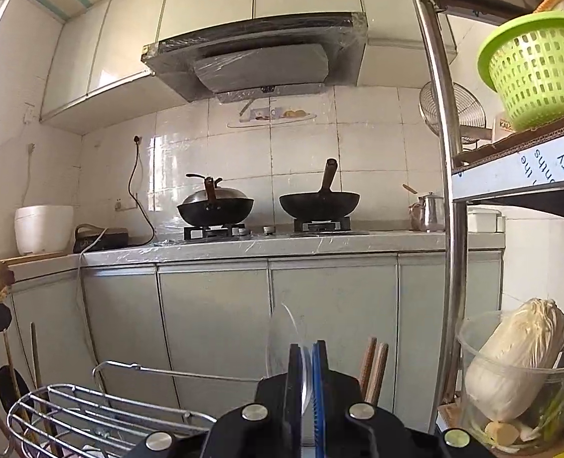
Question: How far from the camera would you say the surface at (391, 99) is? A rough figure will do.
Answer: 1.43 metres

Question: What is the direct line distance between the surface at (428, 285) and the surface at (350, 178)? A rough figure will do.
Answer: 0.73 metres

Question: Could you estimate how far the surface at (428, 285) is from the camera? A rough figure will do.
Answer: 0.87 metres

Question: Give the depth of the surface at (439, 128) relative to the camera. A rough figure will do.
Answer: 0.44 metres

Question: How far does the surface at (374, 329) lie from the point of view of this shot? A rough figure will do.
Answer: 0.90 metres

Question: Of the surface at (350, 178) and the surface at (227, 42), which one is farther from the camera?
Answer: the surface at (350, 178)

